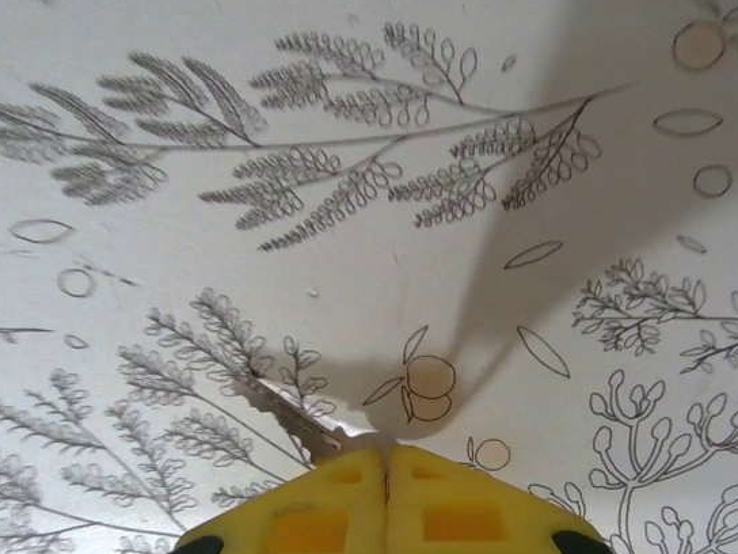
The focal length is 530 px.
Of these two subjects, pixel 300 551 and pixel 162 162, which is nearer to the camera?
pixel 300 551

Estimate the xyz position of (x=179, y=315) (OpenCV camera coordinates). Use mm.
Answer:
(-36, 7, 101)

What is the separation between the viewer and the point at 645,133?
90 mm

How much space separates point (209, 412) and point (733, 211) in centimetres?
10.4

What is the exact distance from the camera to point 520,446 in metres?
0.103

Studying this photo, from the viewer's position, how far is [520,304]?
0.097m

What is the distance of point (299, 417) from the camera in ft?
0.340

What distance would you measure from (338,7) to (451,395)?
0.072m

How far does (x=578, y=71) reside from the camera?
0.088 meters

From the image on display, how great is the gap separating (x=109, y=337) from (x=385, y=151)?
63 millimetres

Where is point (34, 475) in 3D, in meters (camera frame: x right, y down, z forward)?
(-0.069, 0.041, 0.109)

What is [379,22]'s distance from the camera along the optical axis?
0.290 feet

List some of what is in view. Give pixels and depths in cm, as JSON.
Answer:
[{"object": "key", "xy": [288, 418], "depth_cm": 10.4}]

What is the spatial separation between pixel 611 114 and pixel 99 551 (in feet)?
0.436

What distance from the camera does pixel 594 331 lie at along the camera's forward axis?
0.319 ft

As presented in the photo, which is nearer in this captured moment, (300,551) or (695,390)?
(300,551)

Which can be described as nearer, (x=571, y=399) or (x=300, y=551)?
(x=300, y=551)

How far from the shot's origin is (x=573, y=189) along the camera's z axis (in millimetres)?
92
